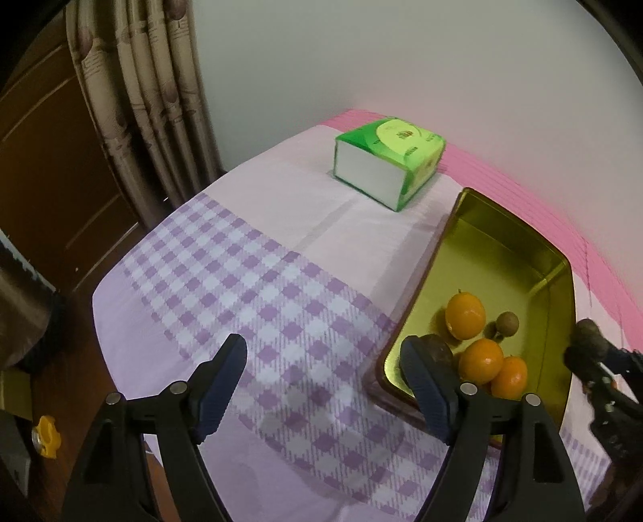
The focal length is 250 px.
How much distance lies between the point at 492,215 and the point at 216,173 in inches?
42.92

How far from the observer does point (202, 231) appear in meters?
0.24

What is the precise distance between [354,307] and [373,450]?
0.380ft

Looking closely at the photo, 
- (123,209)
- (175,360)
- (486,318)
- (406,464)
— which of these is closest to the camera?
(406,464)

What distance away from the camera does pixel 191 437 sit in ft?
0.17

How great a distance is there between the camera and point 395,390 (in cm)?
12.7

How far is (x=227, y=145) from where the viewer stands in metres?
0.85

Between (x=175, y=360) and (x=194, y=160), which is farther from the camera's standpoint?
(x=194, y=160)

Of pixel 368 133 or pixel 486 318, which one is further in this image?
pixel 368 133

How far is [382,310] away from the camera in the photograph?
0.20m

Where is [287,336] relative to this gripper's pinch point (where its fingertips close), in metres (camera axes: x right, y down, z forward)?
(-0.027, 0.015, 0.055)

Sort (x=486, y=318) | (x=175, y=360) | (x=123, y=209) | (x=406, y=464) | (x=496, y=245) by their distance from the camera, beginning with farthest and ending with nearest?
(x=123, y=209)
(x=496, y=245)
(x=486, y=318)
(x=175, y=360)
(x=406, y=464)

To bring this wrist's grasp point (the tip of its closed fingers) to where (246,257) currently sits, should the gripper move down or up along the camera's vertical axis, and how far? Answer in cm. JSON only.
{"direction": "up", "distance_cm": 4.9}

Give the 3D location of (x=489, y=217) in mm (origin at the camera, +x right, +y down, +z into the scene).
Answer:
(198, -64, 240)

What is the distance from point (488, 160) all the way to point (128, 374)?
610 mm

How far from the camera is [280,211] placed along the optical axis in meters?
0.26

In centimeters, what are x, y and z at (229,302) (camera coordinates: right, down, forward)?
(-8.0, 2.6, 20.1)

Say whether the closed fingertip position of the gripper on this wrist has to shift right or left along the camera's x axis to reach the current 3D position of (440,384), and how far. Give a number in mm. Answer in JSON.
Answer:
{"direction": "right", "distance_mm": 42}

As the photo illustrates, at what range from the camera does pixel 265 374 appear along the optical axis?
169 millimetres

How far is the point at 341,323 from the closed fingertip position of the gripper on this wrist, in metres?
0.06

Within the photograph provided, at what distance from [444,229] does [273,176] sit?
0.710 ft

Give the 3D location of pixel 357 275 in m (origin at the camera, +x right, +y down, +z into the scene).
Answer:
(0.031, 0.003, 0.217)

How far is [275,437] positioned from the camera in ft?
0.47

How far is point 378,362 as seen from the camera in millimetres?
138

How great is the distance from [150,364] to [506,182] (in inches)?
22.48

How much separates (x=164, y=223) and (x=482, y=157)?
0.53 meters

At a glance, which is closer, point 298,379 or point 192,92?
point 298,379
